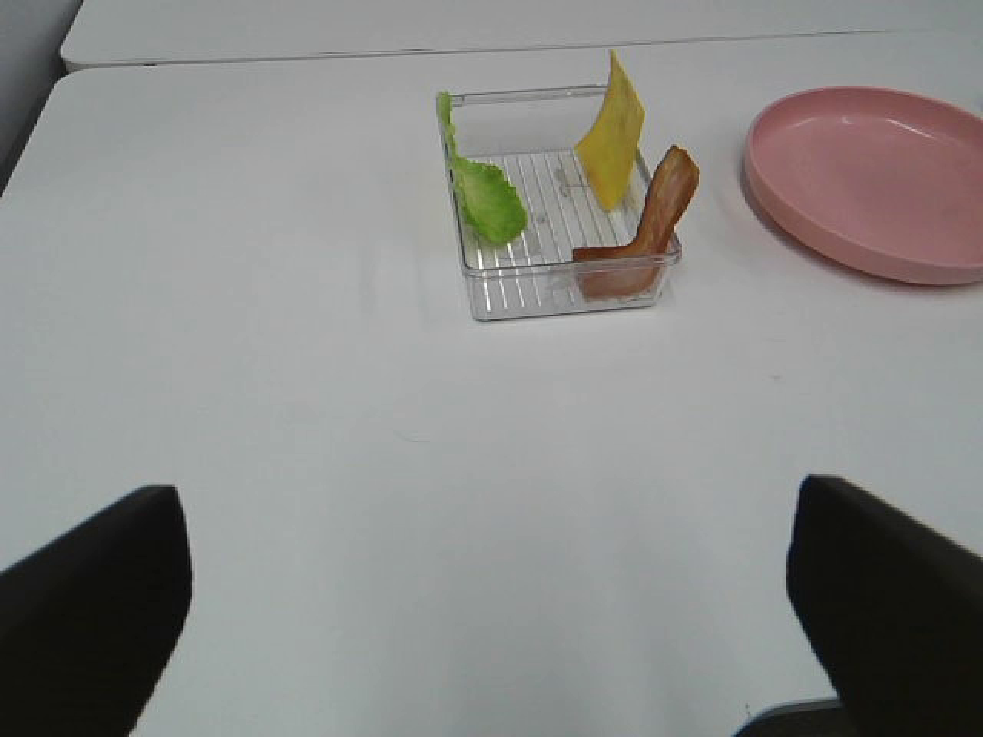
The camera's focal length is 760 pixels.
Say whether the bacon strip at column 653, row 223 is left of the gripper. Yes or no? no
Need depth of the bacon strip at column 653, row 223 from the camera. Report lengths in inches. 18.7 inches
